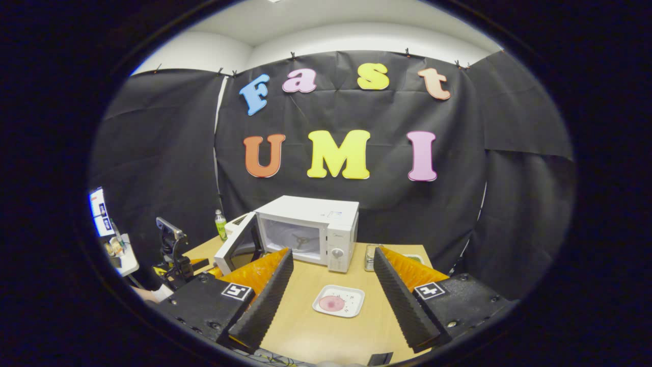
Camera-to-spot at (260, 191) range, in inches? Return JSON. Answer: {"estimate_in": 43.7}
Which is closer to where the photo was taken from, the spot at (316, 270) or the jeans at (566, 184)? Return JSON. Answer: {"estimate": null}
If I'm looking through this camera, how far away is the open microwave at (310, 232), in inches? Return JSON. Answer: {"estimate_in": 27.8}
